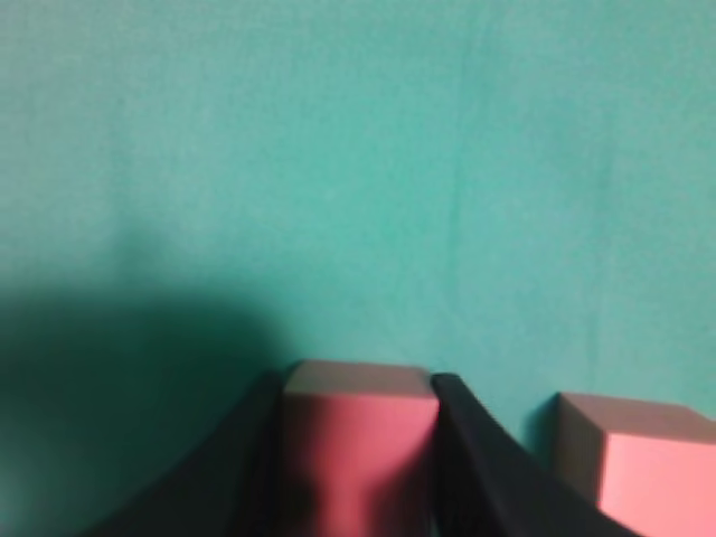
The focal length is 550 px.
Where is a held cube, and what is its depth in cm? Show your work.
Location: (358, 449)
Endpoints: (281, 446), (429, 457)
Apparent size = sqrt((429 - 281)**2 + (457 - 446)**2) = 148 px
Real size ~ 2.7 cm
Depth = focal length * real size / apparent size = 550 * 2.7 / 148 = 10.0 cm
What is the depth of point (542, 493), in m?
0.07
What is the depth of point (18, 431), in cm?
14.3
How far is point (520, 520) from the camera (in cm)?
6.8
